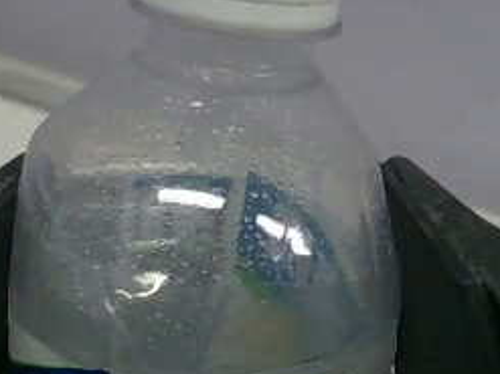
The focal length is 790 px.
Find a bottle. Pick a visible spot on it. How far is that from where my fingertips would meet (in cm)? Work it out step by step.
Where the fingertips would meet: at (219, 174), depth ≈ 14.9 cm
Bottle: at (207, 267), depth ≈ 10.2 cm
Ahead = object depth - fingertip depth = 10.2 - 14.9 = -4.7 cm
Right of the fingertips ≈ 0.0 cm
Down from the fingertips ≈ 0.7 cm
Distance = √(ahead² + right² + down²) = √((-4.7)² + 0.0² + 0.7²) = 4.8 cm
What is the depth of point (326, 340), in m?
0.105
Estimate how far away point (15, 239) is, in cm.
12.0
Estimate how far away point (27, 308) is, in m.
0.109
